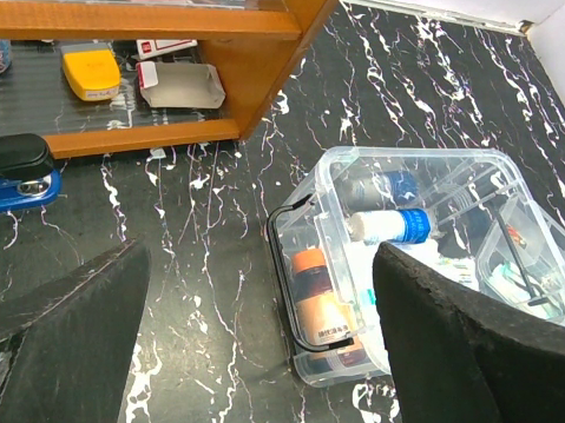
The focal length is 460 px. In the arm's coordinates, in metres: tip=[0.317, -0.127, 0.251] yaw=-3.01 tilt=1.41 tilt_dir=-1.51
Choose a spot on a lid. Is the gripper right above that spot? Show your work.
Lid: at (308, 259)
Where the gripper would land: (136, 369)
Error right in the picture ≈ 0.125 m
Error up in the picture ≈ 0.091 m
Picture right, in the arm's axes = (cos(yaw), sin(yaw)) = (cos(-3.01), sin(-3.01)) = (-0.991, -0.131)
Picture up, in the arm's axes = (-sin(yaw), cos(yaw)) = (0.131, -0.991)
Move = error right × picture right + error up × picture up = 0.125 × (-0.991, -0.131) + 0.091 × (0.131, -0.991) = (-0.112, -0.107) m
Goal = tip + move = (0.317, -0.127) + (-0.112, -0.107) = (0.205, -0.234) m
Length of the move = √((-0.112)² + (-0.107)²) = 0.155 m
Lined up (within 0.02 m)? 0.155 ≥ 0.02, so no
